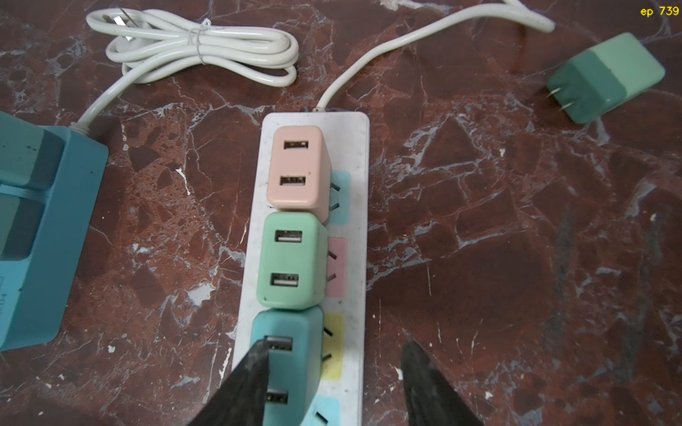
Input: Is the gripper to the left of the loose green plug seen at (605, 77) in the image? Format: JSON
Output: {"estimate": true}
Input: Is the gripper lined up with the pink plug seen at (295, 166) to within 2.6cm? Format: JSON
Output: {"estimate": false}
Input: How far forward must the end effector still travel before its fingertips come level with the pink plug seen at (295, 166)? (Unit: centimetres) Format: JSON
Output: {"estimate_cm": 5.3}
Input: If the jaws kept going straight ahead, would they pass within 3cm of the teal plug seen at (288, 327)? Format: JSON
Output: {"estimate": true}
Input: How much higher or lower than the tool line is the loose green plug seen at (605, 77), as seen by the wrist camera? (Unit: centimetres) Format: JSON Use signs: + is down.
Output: {"down_cm": -9.2}
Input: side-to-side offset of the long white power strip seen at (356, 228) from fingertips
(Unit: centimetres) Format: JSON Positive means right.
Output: {"right_cm": 1.7}
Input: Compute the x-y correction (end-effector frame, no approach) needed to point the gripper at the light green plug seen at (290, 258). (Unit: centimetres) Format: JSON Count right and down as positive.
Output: {"right_cm": -1.7, "down_cm": -2.3}
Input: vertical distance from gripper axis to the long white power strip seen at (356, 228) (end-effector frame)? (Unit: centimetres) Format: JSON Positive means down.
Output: {"down_cm": -1.1}
